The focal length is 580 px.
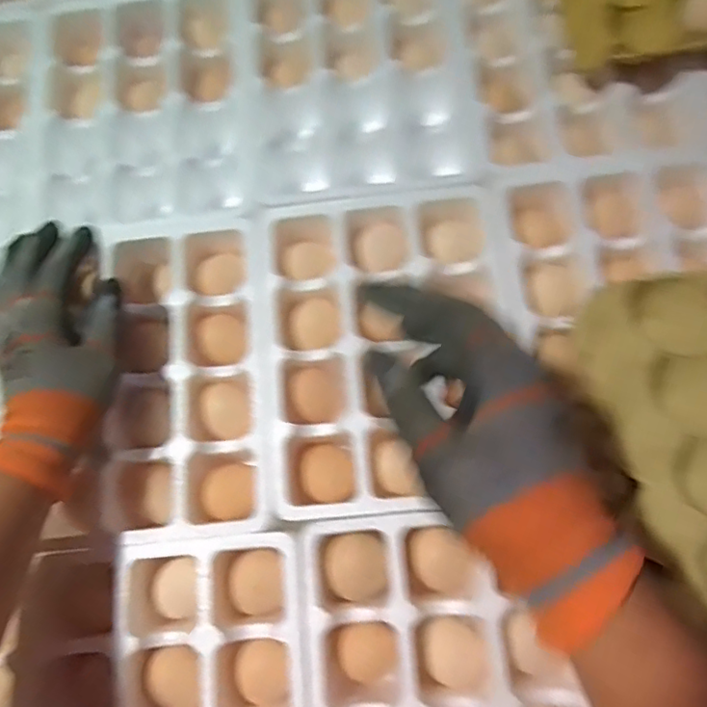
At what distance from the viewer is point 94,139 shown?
1.623 ft

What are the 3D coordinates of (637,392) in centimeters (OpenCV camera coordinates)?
(16.7, 2.3, 34.1)

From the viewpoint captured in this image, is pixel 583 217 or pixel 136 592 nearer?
pixel 136 592

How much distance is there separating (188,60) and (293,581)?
1.442ft

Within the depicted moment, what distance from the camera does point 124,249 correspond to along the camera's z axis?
1.523 feet

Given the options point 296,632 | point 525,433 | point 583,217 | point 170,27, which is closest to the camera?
point 525,433

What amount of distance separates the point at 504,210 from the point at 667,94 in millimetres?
171

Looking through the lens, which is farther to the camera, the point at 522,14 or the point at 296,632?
the point at 522,14

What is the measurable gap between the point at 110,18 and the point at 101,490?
0.41 meters

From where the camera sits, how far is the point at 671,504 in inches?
12.55

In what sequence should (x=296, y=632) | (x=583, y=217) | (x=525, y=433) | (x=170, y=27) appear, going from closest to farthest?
(x=525, y=433), (x=296, y=632), (x=583, y=217), (x=170, y=27)

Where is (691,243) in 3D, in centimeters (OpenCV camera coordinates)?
(25.8, -8.4, 44.2)

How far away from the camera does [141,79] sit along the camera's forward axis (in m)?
0.52

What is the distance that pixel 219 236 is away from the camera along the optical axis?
468 mm

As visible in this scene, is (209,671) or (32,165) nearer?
(209,671)

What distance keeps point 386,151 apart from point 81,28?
29.1 centimetres

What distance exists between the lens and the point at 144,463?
42.5 cm

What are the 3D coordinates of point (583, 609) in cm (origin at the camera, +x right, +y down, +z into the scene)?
(8.3, 9.3, 20.9)

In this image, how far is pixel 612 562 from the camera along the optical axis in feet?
0.71

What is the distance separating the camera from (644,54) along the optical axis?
17.20 inches

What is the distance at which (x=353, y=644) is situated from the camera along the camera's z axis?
395 millimetres

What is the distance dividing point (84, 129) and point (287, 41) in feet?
0.63

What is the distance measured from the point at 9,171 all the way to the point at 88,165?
0.07 meters
